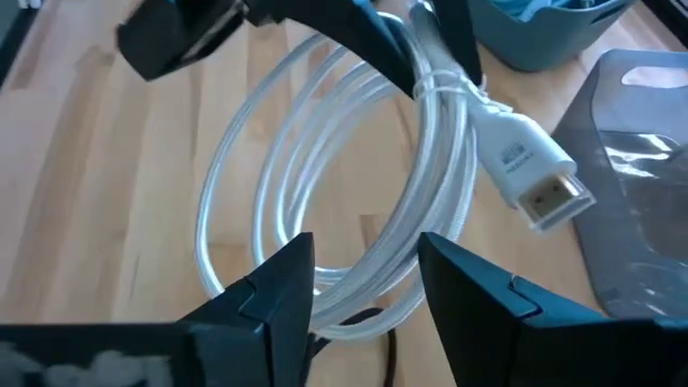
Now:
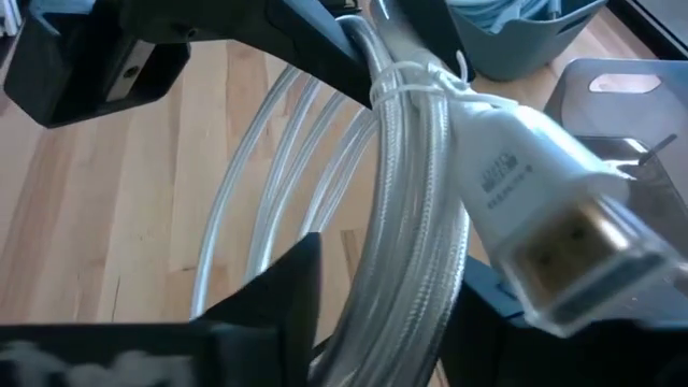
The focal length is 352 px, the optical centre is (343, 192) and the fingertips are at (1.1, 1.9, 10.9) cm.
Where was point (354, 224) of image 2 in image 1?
[373, 208]
